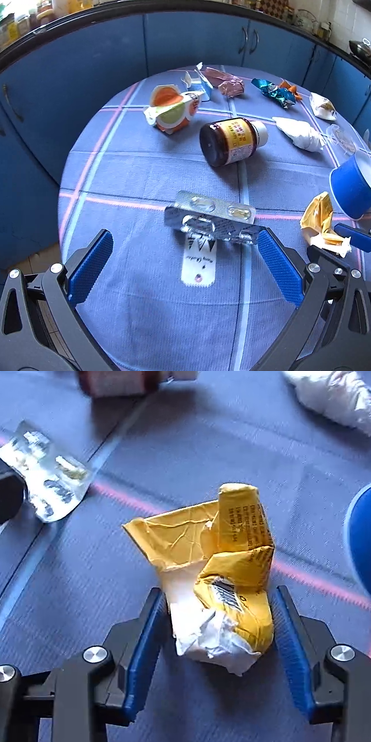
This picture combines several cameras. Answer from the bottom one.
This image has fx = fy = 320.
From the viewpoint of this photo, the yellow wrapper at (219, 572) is 11.4 centimeters away.
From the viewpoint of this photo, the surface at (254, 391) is 17.2 centimeters away.
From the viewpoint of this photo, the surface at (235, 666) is 10.2 centimeters away.
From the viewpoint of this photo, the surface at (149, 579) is 13.6 centimeters away.
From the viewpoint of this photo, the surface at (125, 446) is 15.9 centimeters away.
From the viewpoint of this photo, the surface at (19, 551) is 14.1 centimeters away.
